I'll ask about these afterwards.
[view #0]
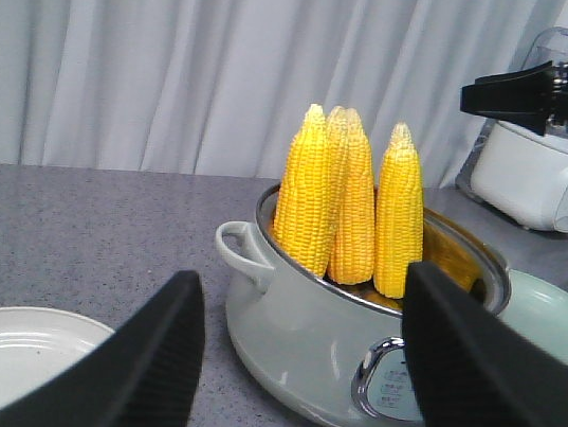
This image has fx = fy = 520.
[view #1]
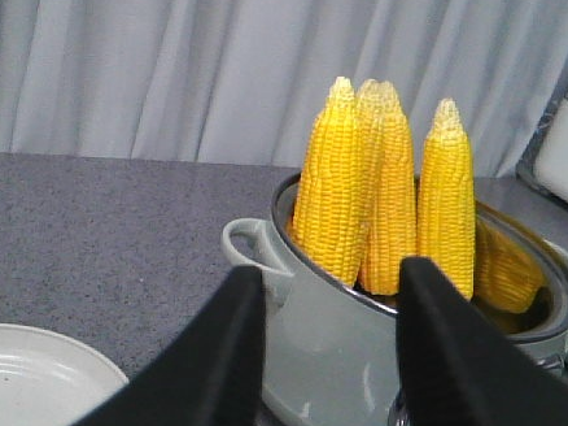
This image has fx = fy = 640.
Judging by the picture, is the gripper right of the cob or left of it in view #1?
left

